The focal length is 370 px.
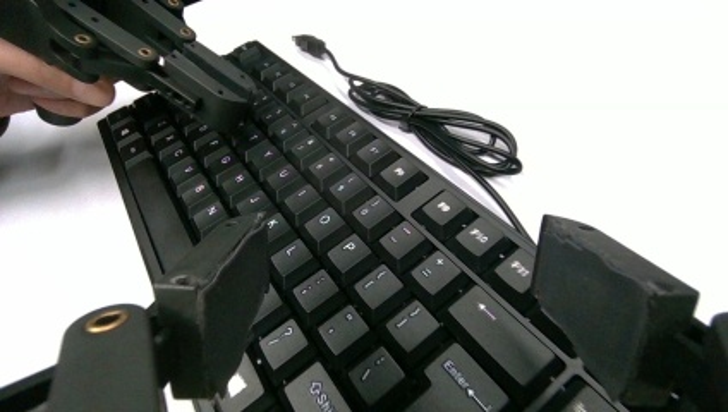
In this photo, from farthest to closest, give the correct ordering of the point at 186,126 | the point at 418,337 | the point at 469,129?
the point at 186,126 > the point at 469,129 > the point at 418,337

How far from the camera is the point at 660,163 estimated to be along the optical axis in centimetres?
17.3

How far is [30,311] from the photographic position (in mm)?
178

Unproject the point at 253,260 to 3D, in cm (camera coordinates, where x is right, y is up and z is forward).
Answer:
(-2.3, -1.1, 7.6)

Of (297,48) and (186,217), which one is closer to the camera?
(186,217)

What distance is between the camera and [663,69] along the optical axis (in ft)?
0.715

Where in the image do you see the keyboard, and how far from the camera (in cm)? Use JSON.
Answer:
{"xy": [344, 213], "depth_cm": 16.4}

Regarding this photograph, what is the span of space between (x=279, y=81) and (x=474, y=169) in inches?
5.31

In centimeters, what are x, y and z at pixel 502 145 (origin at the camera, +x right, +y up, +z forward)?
(7.2, 3.2, 19.5)

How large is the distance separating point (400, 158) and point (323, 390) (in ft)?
0.334

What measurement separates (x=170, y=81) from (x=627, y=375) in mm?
205

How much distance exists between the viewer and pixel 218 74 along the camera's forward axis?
19.6cm

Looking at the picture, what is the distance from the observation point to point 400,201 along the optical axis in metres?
0.161

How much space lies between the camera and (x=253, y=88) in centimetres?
20.4

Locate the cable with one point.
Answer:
(447, 129)

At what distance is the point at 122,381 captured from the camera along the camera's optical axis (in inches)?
1.79

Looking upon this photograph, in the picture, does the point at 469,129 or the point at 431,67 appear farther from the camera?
the point at 431,67

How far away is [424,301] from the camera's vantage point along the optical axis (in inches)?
5.19

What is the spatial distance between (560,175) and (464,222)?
0.214 feet
